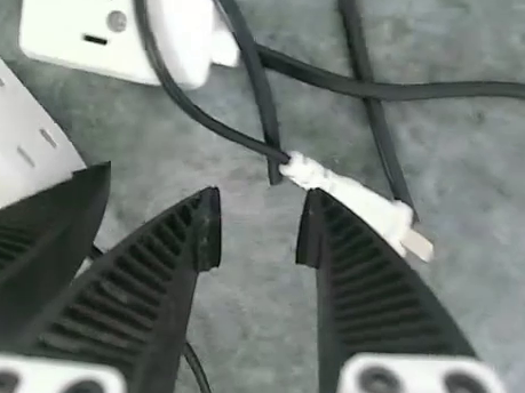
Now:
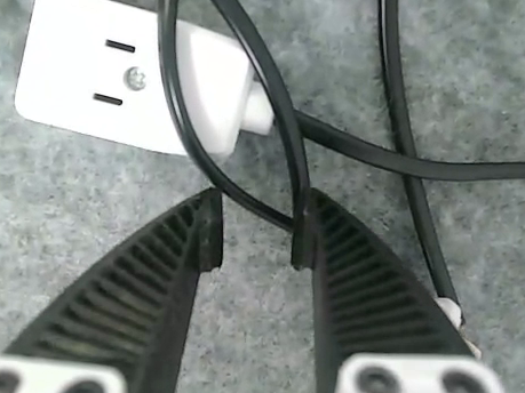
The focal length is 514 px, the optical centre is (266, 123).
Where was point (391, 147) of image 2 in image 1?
[351, 73]
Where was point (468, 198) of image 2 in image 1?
[421, 114]
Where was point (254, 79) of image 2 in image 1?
[220, 19]
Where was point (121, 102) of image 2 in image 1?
[106, 42]
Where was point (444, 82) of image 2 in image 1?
[394, 11]
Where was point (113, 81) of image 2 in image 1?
[98, 24]
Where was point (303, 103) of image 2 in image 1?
[268, 36]
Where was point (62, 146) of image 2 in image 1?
[65, 82]
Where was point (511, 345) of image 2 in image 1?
[465, 242]
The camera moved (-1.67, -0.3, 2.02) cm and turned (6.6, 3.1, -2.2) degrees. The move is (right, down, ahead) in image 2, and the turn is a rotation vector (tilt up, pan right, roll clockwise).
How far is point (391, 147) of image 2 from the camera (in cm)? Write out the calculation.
Match in image 1: (351, 73)
Lens distortion: small
With the camera's turn undone = (351, 73) rotated by (-6.6, -3.1, 2.2) degrees = (323, 135)
Disparity in x = 323 − 391 = -68 px
Pixels from centre = 323 − 266 = 57 px
Depth = (focal length × move right − pixels from centre × move ahead) / disparity = (514 × (-1.67) − 57 × 2.02) / (-68) = (-858.38 − 115.14) / (-68) = -973.52 / (-68) = 14.3 cm
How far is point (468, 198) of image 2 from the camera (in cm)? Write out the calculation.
Match in image 1: (421, 114)
Lens distortion: small
With the camera's turn undone = (421, 114) rotated by (-6.6, -3.1, 2.2) degrees = (391, 178)
Disparity in x = 391 − 468 = -77 px
Pixels from centre = 391 − 266 = 125 px
Depth = (focal length × move right − pixels from centre × move ahead) / disparity = (514 × (-1.67) − 125 × 2.02) / (-77) = (-858.38 − 252.5) / (-77) = -1110.88 / (-77) = 14.4 cm
